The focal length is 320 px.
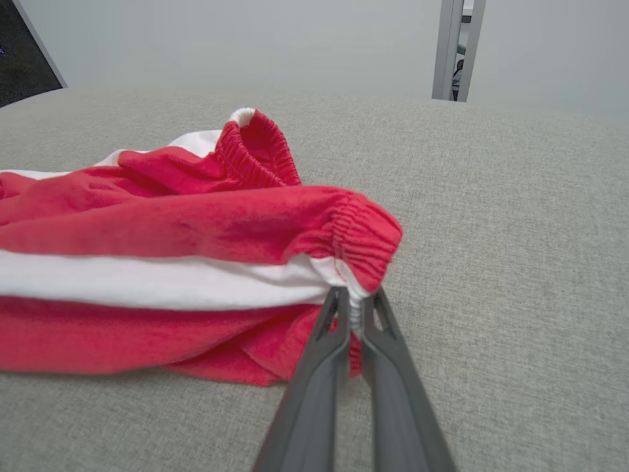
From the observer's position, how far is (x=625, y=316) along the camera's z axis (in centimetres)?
12.5

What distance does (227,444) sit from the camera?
0.119 meters

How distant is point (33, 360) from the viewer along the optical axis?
0.137 meters

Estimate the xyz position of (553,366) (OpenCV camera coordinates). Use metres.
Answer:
(0.094, 0.052, 0.115)

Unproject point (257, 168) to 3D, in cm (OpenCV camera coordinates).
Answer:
(-2.8, -3.4, 17.2)

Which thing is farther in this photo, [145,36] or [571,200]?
[145,36]

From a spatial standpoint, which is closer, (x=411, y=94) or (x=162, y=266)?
(x=162, y=266)

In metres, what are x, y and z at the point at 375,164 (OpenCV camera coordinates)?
(0.043, -0.051, 0.233)

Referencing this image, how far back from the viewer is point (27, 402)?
0.144 meters

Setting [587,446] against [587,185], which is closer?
[587,446]

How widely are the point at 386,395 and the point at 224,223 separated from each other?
72 mm

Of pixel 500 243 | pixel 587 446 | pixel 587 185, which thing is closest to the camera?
pixel 587 446

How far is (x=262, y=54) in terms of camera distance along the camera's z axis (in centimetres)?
69.4

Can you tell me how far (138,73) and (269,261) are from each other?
0.926 metres

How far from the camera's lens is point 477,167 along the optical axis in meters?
0.219

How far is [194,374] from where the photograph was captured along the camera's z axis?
13.7 cm

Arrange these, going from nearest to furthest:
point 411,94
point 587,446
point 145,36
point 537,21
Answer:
point 587,446 → point 537,21 → point 411,94 → point 145,36

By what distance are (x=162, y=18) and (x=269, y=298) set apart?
0.832 m

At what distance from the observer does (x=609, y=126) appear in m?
0.260

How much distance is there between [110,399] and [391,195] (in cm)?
17.5

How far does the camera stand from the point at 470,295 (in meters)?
0.143

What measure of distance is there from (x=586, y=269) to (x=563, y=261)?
0.036ft

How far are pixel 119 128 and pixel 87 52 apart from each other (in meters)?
0.716
